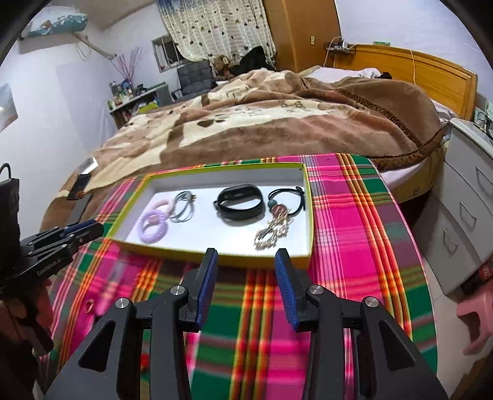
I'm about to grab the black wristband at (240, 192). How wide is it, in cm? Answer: Edge to edge, the black wristband at (240, 192) spans 6.8 centimeters.
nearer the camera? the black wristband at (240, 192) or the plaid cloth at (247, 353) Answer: Between the plaid cloth at (247, 353) and the black wristband at (240, 192), the nearer to the camera turns out to be the plaid cloth.
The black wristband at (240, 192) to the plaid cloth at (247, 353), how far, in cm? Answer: The distance separating the black wristband at (240, 192) and the plaid cloth at (247, 353) is roughly 20.3 centimeters.
